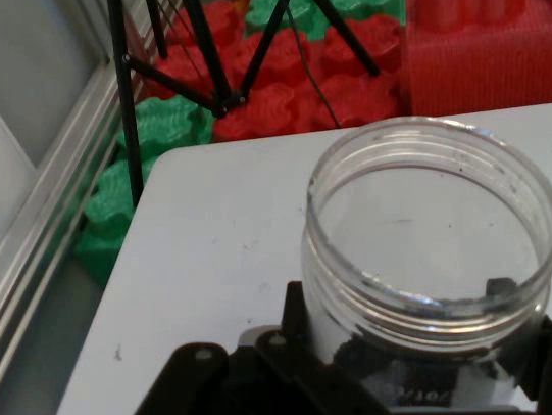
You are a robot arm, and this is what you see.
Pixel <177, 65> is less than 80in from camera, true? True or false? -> True.
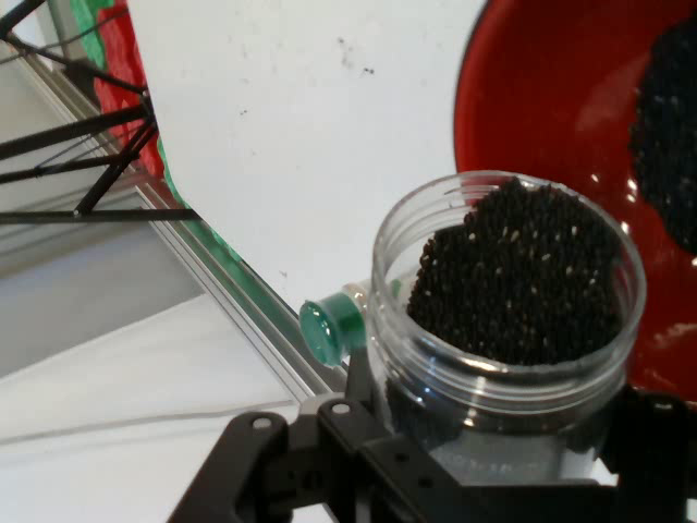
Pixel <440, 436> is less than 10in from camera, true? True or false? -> True.
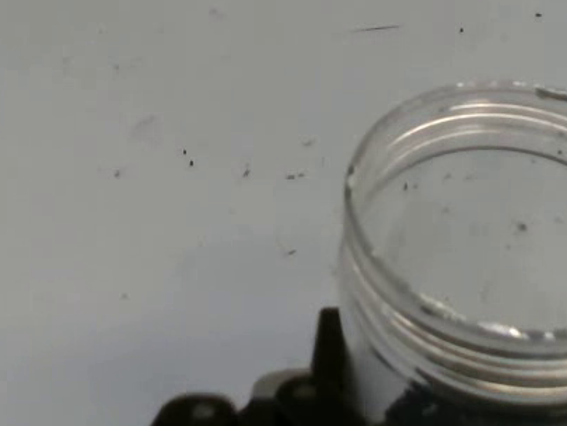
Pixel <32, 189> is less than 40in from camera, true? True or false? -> True.
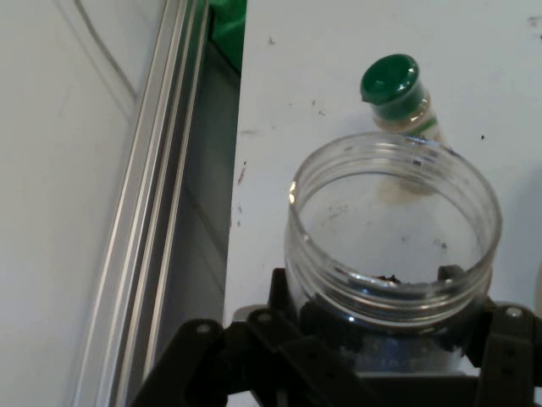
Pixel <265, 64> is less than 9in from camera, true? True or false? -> False.
